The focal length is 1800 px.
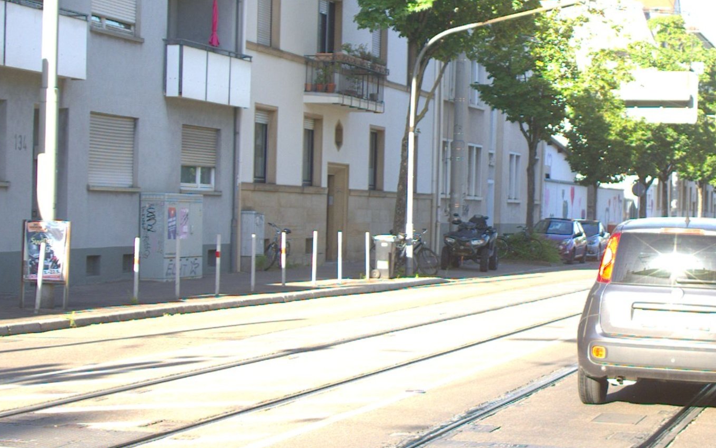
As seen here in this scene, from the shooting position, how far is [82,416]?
12.9 m

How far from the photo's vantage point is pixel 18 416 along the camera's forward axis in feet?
41.7

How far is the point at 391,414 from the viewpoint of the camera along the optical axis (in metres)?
13.5

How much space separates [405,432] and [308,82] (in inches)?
1191

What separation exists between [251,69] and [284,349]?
61.9 feet

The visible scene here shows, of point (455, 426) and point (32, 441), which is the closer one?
point (32, 441)

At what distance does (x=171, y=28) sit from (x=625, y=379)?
22174mm

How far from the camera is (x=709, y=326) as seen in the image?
13581 millimetres

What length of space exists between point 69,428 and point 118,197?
67.2 ft

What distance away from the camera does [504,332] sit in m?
23.0

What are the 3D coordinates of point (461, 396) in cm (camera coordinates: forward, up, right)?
(1499, -142, 86)

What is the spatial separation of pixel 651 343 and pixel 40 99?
17727 mm

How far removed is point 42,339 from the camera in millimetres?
20997

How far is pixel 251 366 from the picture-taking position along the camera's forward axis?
668 inches

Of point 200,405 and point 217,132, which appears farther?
point 217,132

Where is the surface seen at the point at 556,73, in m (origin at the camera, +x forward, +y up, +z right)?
(57.71, 4.75, 6.36)

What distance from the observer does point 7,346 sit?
65.2ft

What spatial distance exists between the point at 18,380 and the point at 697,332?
19.0 feet

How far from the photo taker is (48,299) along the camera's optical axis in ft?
87.4

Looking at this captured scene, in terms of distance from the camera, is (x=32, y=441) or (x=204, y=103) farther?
(x=204, y=103)

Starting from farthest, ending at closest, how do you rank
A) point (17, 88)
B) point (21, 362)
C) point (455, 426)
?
point (17, 88)
point (21, 362)
point (455, 426)

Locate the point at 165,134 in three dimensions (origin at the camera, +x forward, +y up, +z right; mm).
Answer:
(34318, 1694, -3668)

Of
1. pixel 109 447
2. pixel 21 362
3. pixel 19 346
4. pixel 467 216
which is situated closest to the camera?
pixel 109 447
